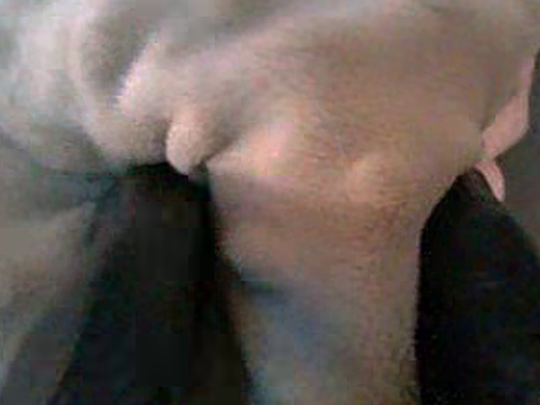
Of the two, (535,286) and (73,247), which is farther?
(73,247)

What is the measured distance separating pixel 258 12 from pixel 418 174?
27 mm

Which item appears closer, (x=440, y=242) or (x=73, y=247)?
(x=440, y=242)

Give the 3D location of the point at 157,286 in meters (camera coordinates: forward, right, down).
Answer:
(0.066, -0.011, 0.008)

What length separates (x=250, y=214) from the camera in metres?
0.073

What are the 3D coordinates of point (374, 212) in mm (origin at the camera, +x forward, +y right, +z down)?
(68, 10, 1)

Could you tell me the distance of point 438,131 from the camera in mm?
74

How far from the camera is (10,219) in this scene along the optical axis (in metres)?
0.090

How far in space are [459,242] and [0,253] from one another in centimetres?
5.7

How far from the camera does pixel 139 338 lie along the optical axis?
6.2 centimetres

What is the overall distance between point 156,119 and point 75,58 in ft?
0.047

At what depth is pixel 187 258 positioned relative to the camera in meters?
0.071

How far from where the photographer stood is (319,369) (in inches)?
2.77

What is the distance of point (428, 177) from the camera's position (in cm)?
7.0

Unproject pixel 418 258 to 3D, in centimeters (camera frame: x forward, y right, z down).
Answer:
(6.9, 1.5, 0.6)

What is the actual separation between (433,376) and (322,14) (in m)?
0.042

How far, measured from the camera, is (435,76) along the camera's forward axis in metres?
0.078

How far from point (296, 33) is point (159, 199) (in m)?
0.025

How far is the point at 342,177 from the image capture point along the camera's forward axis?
0.069m

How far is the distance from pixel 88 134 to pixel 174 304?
0.105 feet
